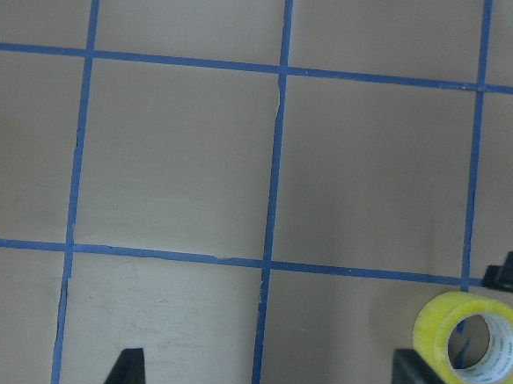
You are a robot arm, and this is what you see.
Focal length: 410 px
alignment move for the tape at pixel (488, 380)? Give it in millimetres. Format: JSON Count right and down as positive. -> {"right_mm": 272, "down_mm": 164}
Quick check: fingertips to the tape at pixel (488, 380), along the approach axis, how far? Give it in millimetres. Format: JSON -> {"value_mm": 281}
